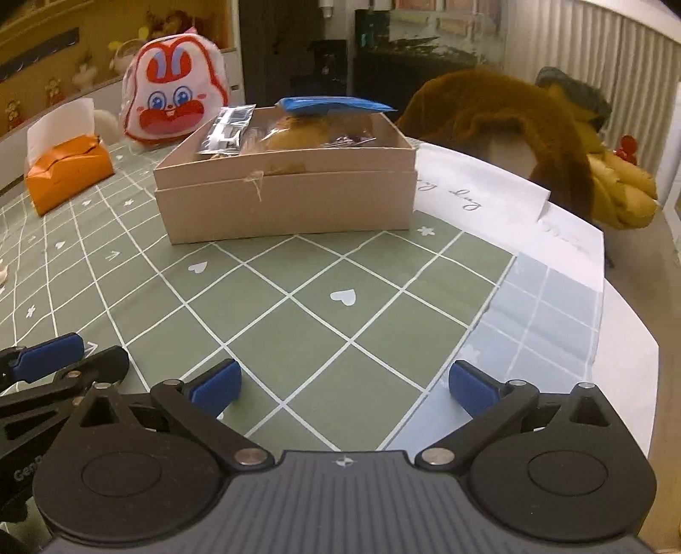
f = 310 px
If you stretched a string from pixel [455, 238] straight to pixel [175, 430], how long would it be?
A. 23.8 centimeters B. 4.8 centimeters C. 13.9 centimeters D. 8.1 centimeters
A. 23.8 centimeters
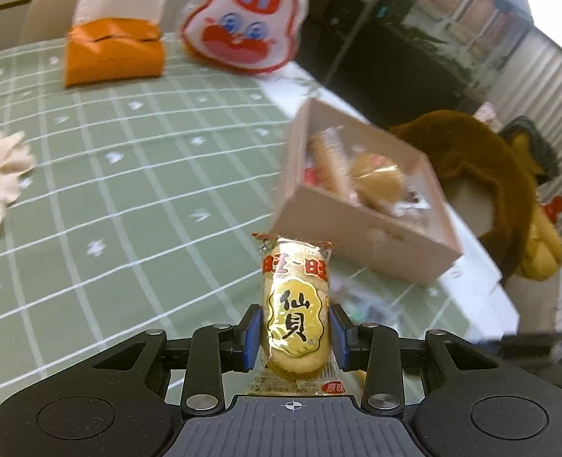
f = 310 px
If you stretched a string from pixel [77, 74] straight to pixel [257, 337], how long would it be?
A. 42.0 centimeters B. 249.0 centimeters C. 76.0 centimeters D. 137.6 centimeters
A. 42.0 centimeters
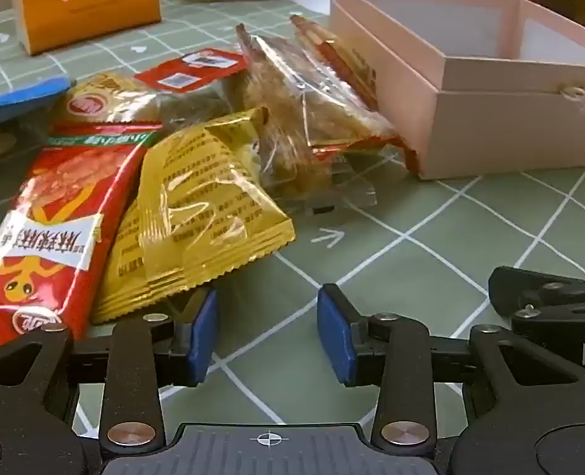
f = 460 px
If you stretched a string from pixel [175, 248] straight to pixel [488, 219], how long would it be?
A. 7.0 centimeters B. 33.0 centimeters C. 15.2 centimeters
C. 15.2 centimeters
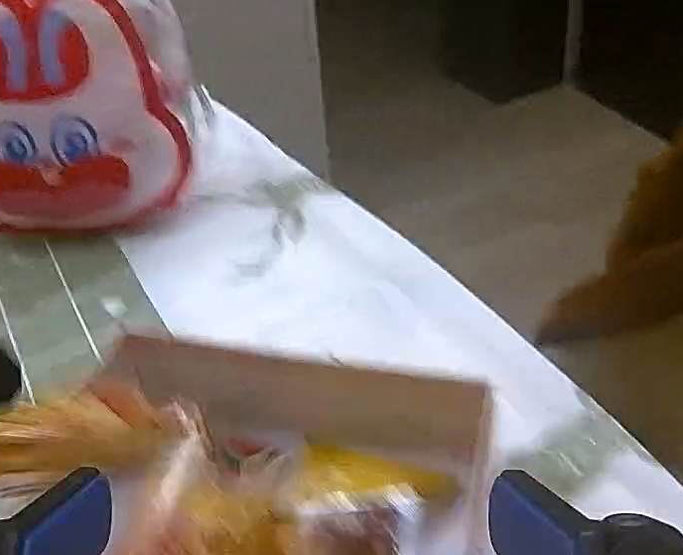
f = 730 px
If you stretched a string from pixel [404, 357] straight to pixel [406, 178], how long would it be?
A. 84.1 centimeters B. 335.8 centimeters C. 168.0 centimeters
C. 168.0 centimeters
